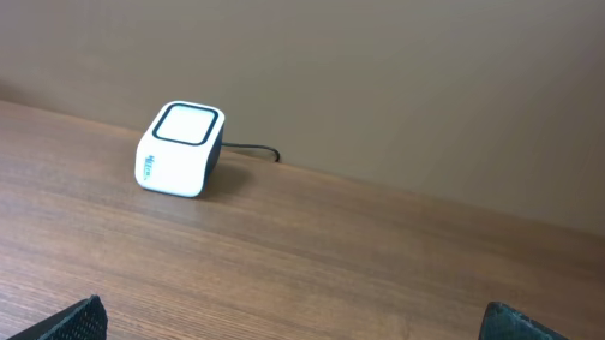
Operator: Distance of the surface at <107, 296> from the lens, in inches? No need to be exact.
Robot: about 13 inches
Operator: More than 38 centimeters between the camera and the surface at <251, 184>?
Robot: yep
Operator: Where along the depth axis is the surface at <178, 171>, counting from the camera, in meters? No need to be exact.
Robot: about 0.48 meters
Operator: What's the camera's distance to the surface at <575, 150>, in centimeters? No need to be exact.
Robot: about 57 centimeters
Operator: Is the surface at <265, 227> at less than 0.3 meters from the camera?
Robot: nope
